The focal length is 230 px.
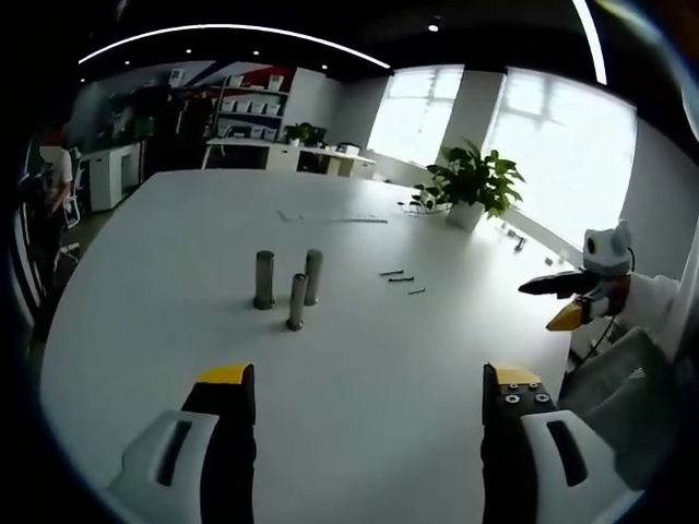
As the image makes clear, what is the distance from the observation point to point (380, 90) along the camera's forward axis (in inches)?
138.38

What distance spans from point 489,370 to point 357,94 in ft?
17.991

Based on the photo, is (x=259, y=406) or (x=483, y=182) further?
(x=483, y=182)

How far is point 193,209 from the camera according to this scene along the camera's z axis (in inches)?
15.95

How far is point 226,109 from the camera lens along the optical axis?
3.287 metres

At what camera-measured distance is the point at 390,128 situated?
350.9cm

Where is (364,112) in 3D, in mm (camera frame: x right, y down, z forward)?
(6, -3114, 3942)

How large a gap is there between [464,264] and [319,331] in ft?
1.370

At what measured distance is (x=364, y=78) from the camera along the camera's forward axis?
3820mm

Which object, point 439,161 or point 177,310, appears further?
point 439,161

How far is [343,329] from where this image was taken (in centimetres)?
25.3

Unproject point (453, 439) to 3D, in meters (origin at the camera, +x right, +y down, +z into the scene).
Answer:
(0.082, 0.158, 0.157)

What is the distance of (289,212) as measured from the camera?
1.683 ft

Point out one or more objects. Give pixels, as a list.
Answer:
- bare white table (165, 329)

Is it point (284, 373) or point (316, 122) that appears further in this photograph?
point (316, 122)

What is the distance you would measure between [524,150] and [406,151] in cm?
188.8

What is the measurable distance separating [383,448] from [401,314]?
0.181 m

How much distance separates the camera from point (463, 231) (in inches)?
32.60
